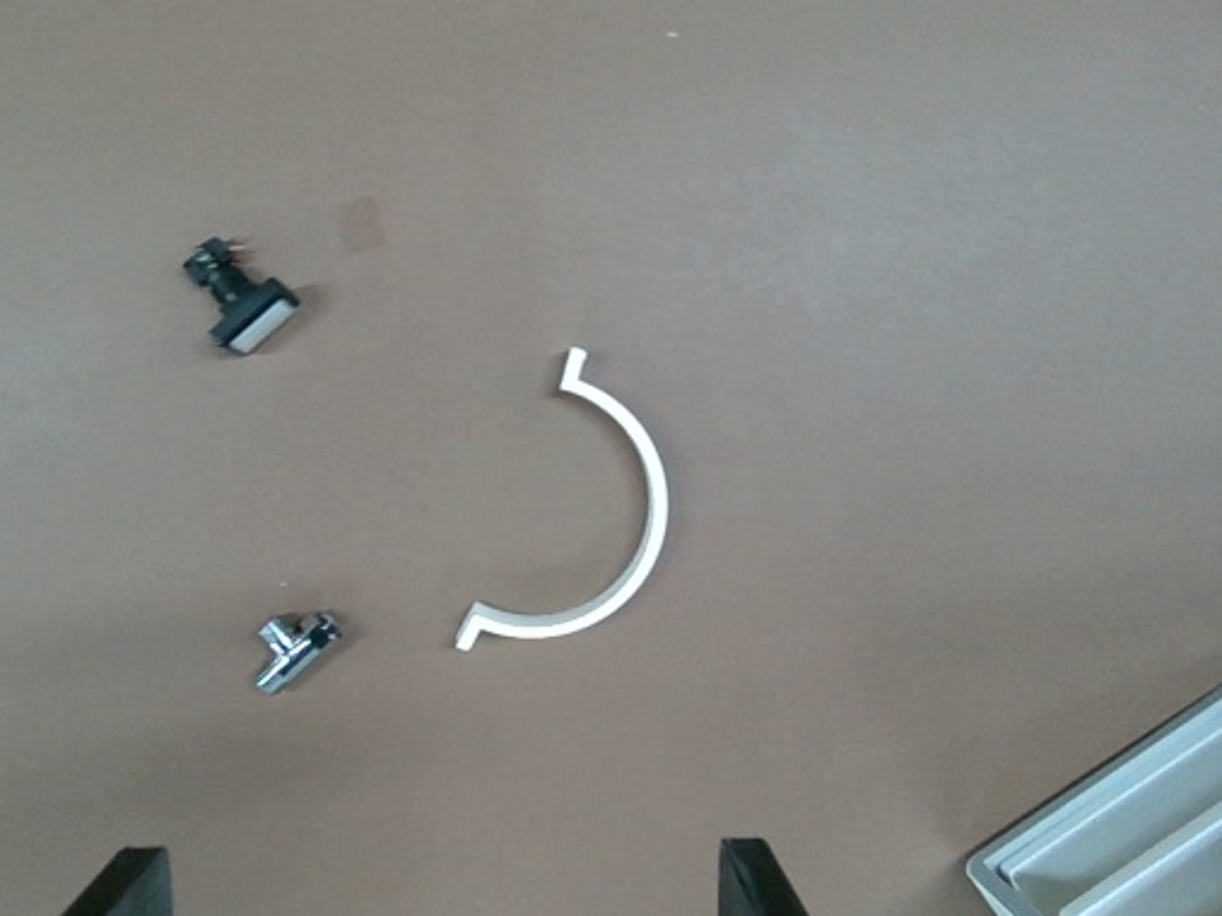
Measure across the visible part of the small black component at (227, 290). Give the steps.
Actual size ≈ 6.6 cm
Endpoints: (191, 254), (271, 334)
Size in the image = √((271 − 191)² + (334 − 254)²) = 113 px
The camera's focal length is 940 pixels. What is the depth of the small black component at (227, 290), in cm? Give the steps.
Depth = focal length × actual size / size in the image = 940 × 6.6 / 113 = 54.9 cm
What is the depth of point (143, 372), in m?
0.568
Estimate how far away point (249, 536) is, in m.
0.580
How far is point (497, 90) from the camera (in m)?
0.553
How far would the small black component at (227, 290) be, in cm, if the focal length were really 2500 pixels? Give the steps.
Depth = focal length × actual size / size in the image = 2500 × 6.6 / 113 = 146.0 cm
